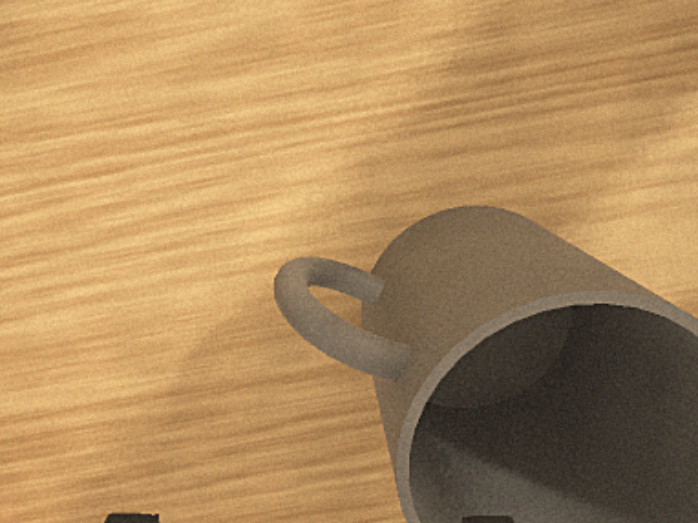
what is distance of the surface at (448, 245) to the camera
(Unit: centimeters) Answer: approximately 21.5 cm
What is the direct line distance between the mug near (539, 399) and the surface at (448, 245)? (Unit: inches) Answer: approximately 3.4 in
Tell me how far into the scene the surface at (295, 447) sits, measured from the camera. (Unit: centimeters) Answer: approximately 28.2 cm
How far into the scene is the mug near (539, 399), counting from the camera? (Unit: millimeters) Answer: approximately 264 mm
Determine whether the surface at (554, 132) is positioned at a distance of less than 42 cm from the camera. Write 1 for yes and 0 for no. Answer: 1
